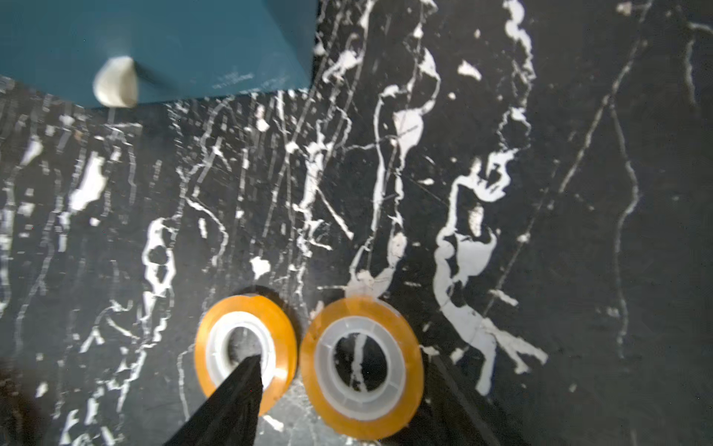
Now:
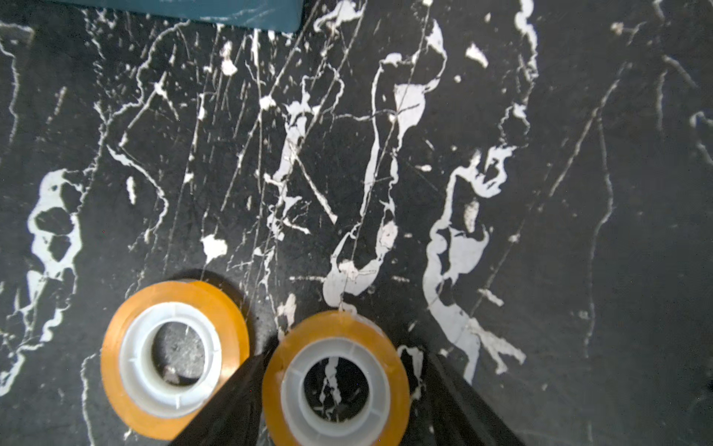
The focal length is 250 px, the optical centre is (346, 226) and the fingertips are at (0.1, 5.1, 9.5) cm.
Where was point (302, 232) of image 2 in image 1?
[325, 249]
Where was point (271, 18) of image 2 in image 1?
[289, 81]
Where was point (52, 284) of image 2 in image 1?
[159, 300]
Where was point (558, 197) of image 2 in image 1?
[570, 192]
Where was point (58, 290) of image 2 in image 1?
[162, 304]
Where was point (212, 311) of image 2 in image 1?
[268, 319]
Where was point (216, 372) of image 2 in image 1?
[271, 370]
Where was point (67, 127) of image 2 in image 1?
[162, 188]
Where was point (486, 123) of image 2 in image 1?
[484, 131]
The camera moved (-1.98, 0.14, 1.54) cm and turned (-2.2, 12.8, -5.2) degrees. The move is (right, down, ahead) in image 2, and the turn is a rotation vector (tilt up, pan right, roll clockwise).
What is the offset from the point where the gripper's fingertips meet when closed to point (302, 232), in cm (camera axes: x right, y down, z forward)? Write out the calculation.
Match in image 1: (325, 249)
Lens distortion: small
With the camera's turn undone = (325, 249) rotated by (2.2, -12.8, 5.2) degrees = (265, 235)
Disparity in x = 265 - 302 = -37 px
Pixels from centre = 265 - 346 = -81 px
Depth = (focal length * move right - pixels from centre * move ahead) / disparity = (250 * (-1.98) - (-81) * 1.54) / (-37) = (-495 - (-124.74)) / (-37) = -370.26 / (-37) = 10.0 cm
Right of the camera = (x - centre x) * depth / focal length = (302 - 346) * 10.0 / 250 = -1.8 cm
Down from the camera = (y - centre y) * depth / focal length = (232 - 226) * 10.0 / 250 = 0.2 cm
From the fingertips = (right, down, depth) - fingertips = (-1.8, 0.2, 10.0) - (0.1, 5.1, 9.5) = (-1.9, -4.9, 0.5) cm
Between the fingers? no
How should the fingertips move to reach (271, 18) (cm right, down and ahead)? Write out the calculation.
Match in image 1: (289, 81)
Lens distortion: small
With the camera's turn undone = (289, 81) rotated by (2.2, -12.8, 5.2) degrees = (240, 48)
Disparity in x = 240 - 271 = -31 px
Pixels from centre = 240 - 346 = -106 px
Depth = (focal length * move right - pixels from centre * move ahead) / disparity = (250 * (-1.98) - (-106) * 1.54) / (-31) = (-495 - (-163.24)) / (-31) = -331.76 / (-31) = 10.7 cm
Right of the camera ≈ -3.2 cm
Down from the camera ≈ -8.3 cm
From the fingertips = (right, down, depth) - fingertips = (-3.2, -8.3, 10.7) - (0.1, 5.1, 9.5) = (-3.3, -13.4, 1.2) cm
Between the fingers? no
